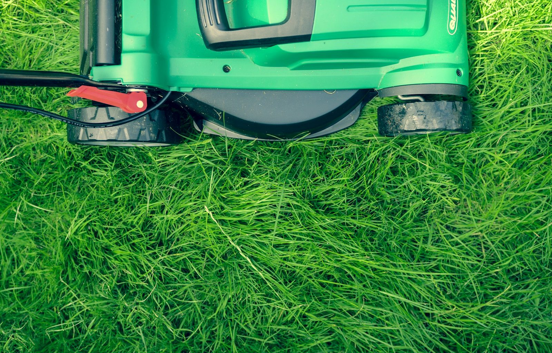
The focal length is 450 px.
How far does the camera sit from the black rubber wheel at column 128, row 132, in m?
0.643 m

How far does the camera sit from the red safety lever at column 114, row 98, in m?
0.603 m

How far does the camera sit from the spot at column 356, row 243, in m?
0.703 m

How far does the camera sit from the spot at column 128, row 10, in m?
0.590 m

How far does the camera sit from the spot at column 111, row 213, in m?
0.735 m

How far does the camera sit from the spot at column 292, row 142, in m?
0.721 m

